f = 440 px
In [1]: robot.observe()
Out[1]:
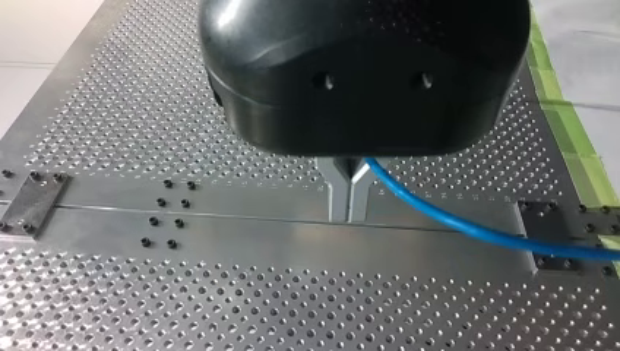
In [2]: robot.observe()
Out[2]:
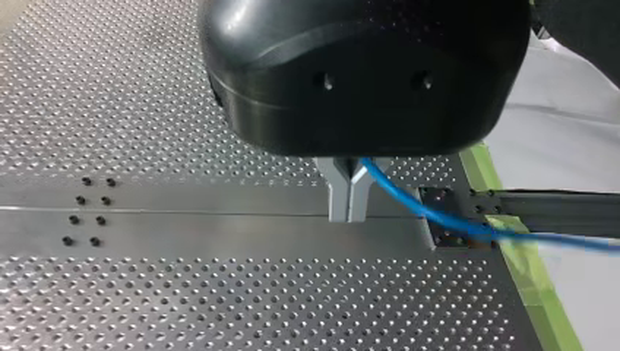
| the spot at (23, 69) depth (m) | 0.69 |
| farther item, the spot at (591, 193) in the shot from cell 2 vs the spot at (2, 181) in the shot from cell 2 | spot at (591, 193) in the shot from cell 2 |
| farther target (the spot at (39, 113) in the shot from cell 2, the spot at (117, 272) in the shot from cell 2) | spot at (39, 113) in the shot from cell 2 |
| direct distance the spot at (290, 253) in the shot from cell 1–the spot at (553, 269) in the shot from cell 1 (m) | 0.30 |
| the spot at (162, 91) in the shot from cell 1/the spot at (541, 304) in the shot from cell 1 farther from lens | spot at (162, 91) in the shot from cell 1 |
